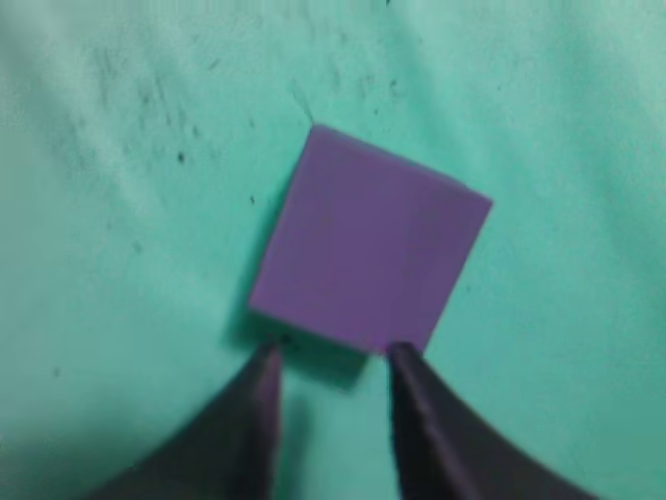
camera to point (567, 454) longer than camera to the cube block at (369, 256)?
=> Yes
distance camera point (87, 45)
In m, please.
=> 0.196 m
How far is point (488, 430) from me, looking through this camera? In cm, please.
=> 8.1 cm
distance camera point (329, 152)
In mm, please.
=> 146 mm
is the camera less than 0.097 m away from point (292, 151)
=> No
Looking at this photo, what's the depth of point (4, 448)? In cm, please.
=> 23.0 cm
